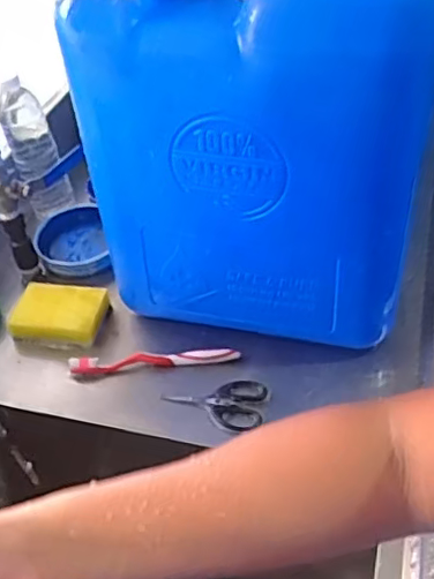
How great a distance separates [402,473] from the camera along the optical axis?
37.2cm

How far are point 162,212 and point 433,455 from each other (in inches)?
14.51

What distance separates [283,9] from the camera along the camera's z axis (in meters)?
0.491

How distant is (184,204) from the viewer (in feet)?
2.033

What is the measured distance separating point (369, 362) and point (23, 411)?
37.1 cm

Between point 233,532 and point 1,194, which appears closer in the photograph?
point 233,532

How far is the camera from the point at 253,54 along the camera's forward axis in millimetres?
509

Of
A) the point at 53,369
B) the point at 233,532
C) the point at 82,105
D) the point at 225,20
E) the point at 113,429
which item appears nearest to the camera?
the point at 233,532

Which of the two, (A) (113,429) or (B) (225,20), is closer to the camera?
(B) (225,20)

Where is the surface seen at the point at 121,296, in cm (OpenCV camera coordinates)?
(-11.1, 0.9, 77.5)

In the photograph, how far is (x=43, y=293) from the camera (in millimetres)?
783

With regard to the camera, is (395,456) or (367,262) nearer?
(395,456)

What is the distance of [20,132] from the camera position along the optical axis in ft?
2.872

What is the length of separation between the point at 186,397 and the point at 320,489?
0.333m

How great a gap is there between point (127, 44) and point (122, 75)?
0.025 m

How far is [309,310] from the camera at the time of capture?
2.200 ft

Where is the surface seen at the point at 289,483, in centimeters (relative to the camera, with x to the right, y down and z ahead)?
(4.1, 10.9, 37.2)

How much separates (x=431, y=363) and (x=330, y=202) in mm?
215

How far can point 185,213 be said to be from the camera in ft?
2.059

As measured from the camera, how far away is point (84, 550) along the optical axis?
0.363 metres

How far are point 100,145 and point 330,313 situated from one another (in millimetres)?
276

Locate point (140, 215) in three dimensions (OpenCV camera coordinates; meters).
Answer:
(-0.076, -0.074, 0.656)

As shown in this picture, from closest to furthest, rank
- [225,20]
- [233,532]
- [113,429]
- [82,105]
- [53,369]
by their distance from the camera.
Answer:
[233,532] → [225,20] → [82,105] → [113,429] → [53,369]
